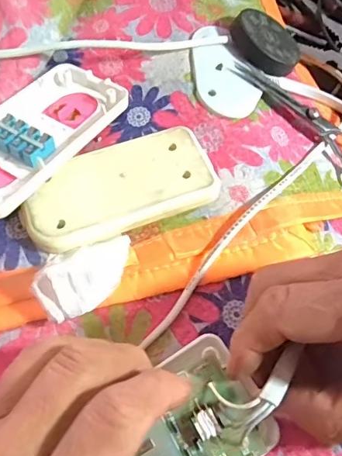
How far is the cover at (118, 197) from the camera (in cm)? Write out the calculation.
Edge pixels: (20, 221), (209, 158)
Physical size ~ 12.0 cm
Size in pixels = sqrt((209 - 20)**2 + (221 - 158)**2) = 199 px
Focal length ~ 440 px
Distance from the camera = focal length * physical size / size in pixels = 440 * 12.0 / 199 = 26.5 cm
